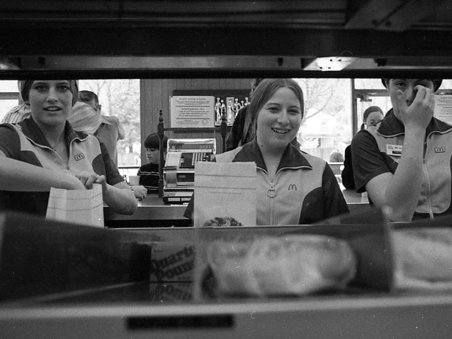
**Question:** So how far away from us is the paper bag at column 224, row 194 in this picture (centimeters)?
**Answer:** Approximately 182.7 cm

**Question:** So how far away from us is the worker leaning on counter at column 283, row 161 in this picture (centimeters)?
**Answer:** Approximately 235.0 cm

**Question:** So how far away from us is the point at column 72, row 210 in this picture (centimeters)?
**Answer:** Approximately 168.0 cm

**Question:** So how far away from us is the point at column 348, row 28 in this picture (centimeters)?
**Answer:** Approximately 151.1 cm

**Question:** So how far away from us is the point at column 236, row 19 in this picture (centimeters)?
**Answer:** Approximately 150.0 cm

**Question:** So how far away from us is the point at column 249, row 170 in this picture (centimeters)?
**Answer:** Approximately 182.3 cm

